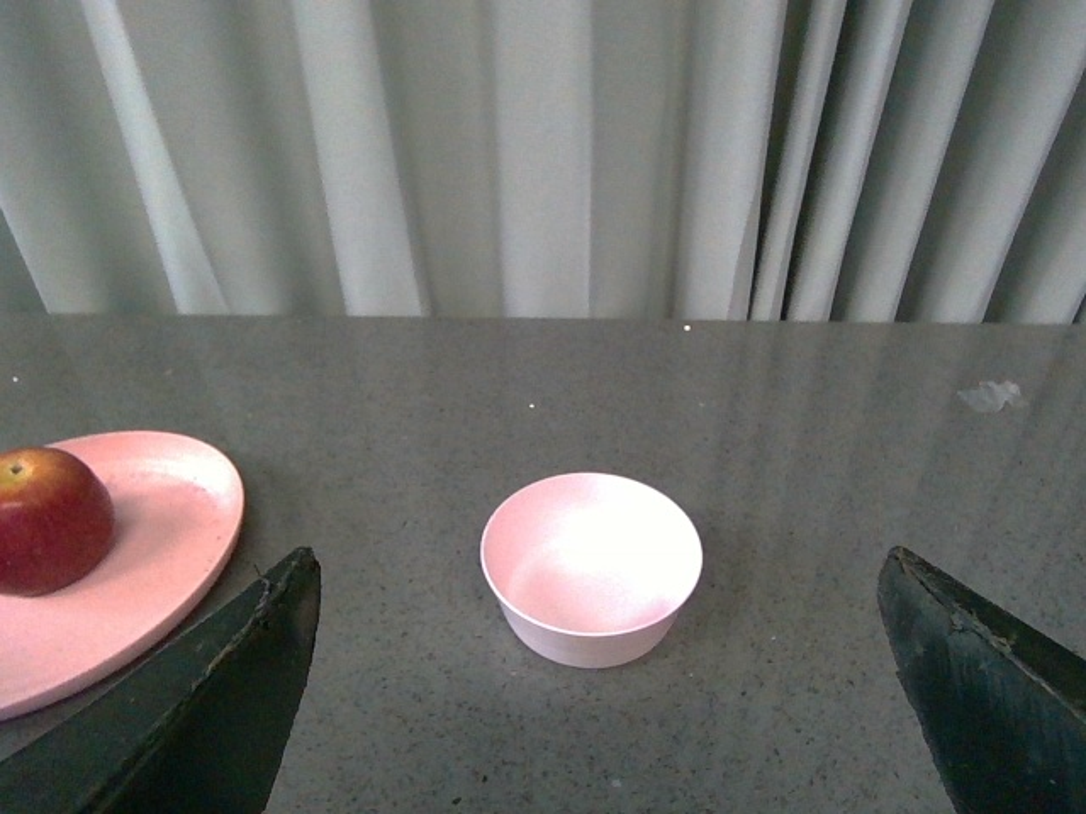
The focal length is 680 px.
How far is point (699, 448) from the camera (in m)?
0.529
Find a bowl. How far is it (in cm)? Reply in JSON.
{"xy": [591, 567], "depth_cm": 42.3}
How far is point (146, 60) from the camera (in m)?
0.585
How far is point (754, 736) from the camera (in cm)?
32.9
